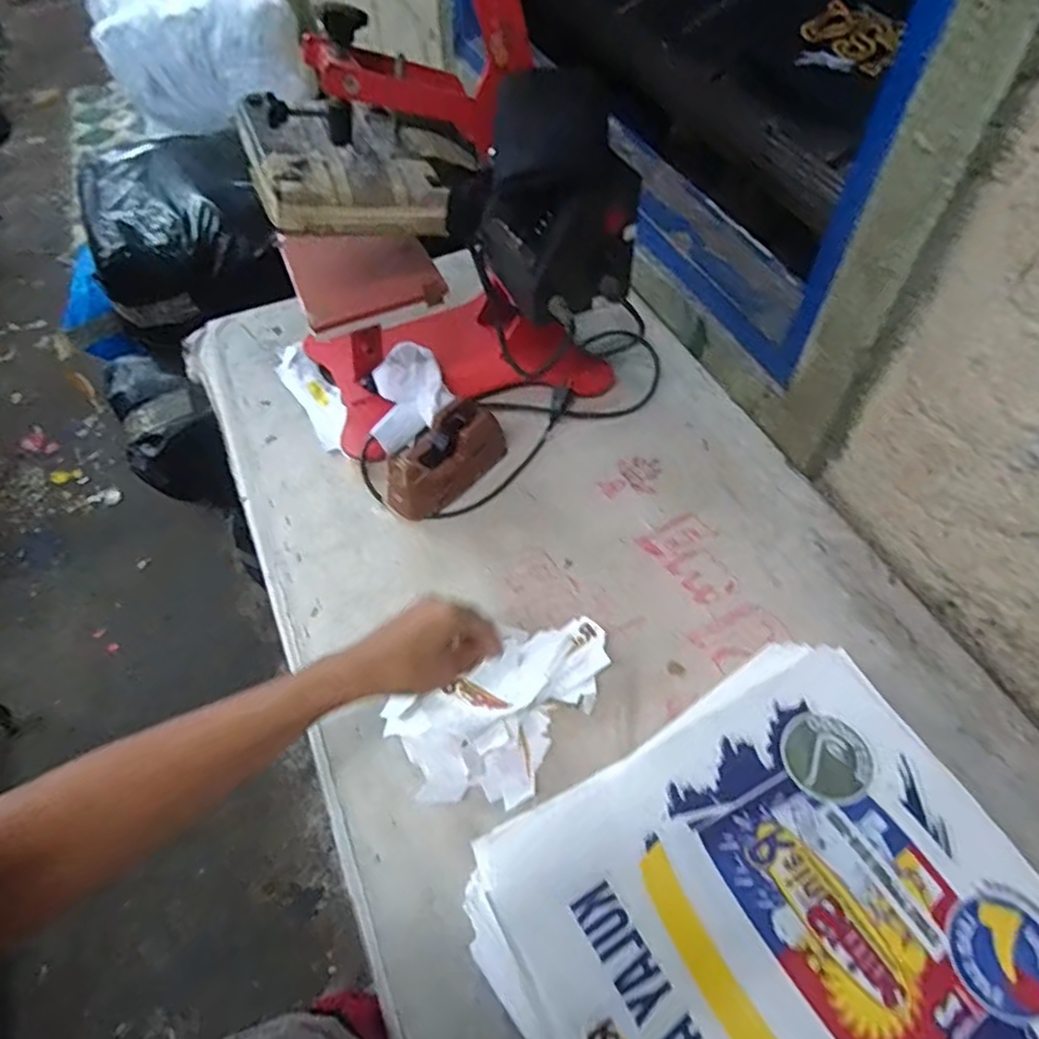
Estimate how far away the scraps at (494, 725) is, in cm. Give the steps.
Opposite edges: (400, 746), (606, 633)
True span ~ 22.0 cm
Span in pixels = sqrt((606 - 400)**2 + (746 - 633)**2) = 235 px
Focal length ~ 670 px
Distance from the camera = focal length * true span / span in pixels = 670 * 22.0 / 235 = 62.7 cm
